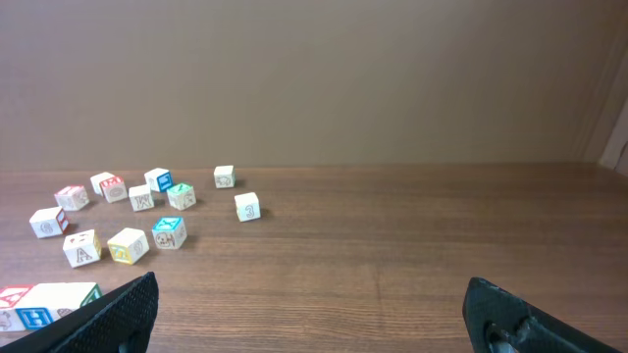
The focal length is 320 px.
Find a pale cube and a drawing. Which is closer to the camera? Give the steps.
Pale cube: at (49, 220), depth ≈ 43.0 cm
Drawing: at (83, 256), depth ≈ 37.7 cm
Depths: 37.7 < 43.0
Closer to the camera: drawing
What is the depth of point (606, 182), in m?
0.519
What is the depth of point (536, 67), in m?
0.545
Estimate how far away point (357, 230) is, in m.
0.425
